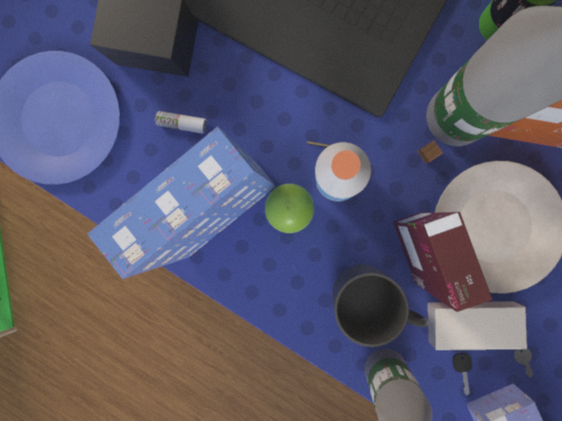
camera-to-plate at [509, 222] distance: 58.8 centimeters
distance from camera to the box at [182, 206]: 41.9 centimeters
shallower of the mug at [371, 306] and the bottle at [521, 69]: the bottle
